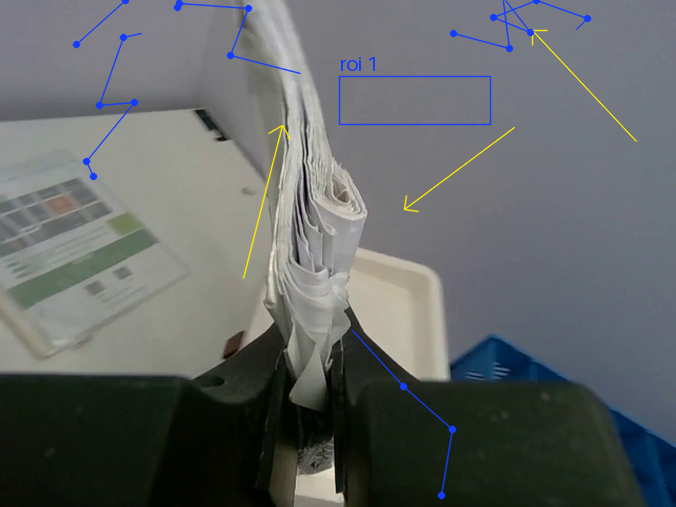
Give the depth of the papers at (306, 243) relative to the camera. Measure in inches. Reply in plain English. The depth of the papers at (306, 243) is 3.6 inches.
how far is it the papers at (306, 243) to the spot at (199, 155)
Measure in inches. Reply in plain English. The straight-line distance between the papers at (306, 243) and the spot at (199, 155) is 33.4 inches.
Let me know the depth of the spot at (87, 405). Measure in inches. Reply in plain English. The depth of the spot at (87, 405) is 1.3 inches.
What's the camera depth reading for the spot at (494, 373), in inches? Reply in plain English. The spot at (494, 373) appears at a camera distance of 16.2 inches.
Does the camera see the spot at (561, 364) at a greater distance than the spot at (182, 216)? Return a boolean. False
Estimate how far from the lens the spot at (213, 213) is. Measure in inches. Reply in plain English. Along the camera's viewing axis, the spot at (213, 213) is 30.8 inches out.
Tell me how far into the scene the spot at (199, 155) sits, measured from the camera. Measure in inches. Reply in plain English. The camera sees the spot at (199, 155) at a depth of 33.9 inches.
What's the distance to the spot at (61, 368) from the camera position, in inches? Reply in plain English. The camera's distance to the spot at (61, 368) comes out to 20.4 inches.
